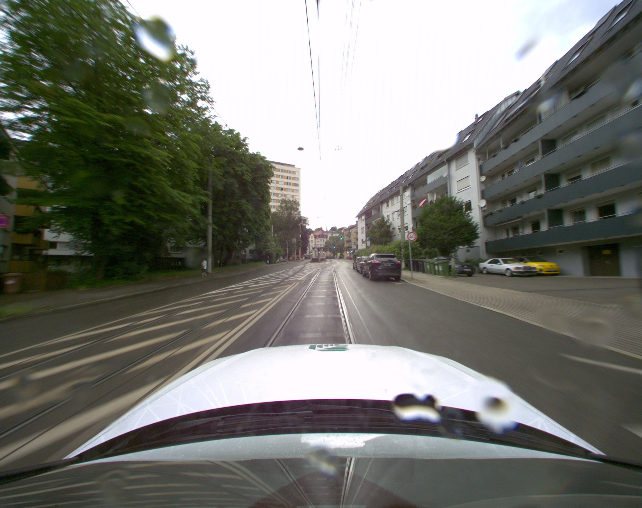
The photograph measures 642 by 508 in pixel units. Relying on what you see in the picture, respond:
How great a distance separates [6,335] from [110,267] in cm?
1036

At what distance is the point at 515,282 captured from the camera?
12.8m

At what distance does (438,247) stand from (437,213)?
506 centimetres

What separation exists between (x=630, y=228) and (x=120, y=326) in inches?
908

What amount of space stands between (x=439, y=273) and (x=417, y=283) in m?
4.70

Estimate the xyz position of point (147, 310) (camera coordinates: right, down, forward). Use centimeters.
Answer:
(-552, 178, 744)

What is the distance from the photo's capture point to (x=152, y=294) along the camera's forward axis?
11.5 meters

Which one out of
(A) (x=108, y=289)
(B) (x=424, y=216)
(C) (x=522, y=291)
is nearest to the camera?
(C) (x=522, y=291)

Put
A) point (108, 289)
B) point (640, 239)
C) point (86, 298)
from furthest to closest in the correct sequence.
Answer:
1. point (640, 239)
2. point (108, 289)
3. point (86, 298)

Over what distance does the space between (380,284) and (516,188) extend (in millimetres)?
19234

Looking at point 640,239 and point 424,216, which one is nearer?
point 640,239

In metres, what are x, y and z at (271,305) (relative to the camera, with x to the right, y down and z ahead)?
(-1.71, 1.67, 7.65)

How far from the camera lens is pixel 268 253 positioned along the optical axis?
1965 inches

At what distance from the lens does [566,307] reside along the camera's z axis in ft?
20.8

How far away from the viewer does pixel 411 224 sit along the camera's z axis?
36863mm

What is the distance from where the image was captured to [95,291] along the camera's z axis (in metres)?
11.8

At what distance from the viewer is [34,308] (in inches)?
314

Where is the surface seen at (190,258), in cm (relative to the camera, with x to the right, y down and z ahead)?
(-2723, 109, 4855)

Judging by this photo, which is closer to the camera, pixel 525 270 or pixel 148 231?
pixel 148 231

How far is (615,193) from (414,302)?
1748 cm

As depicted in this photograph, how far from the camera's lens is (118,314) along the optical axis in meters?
7.12

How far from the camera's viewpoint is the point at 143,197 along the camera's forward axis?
12.5 m

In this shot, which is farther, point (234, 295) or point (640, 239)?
point (640, 239)
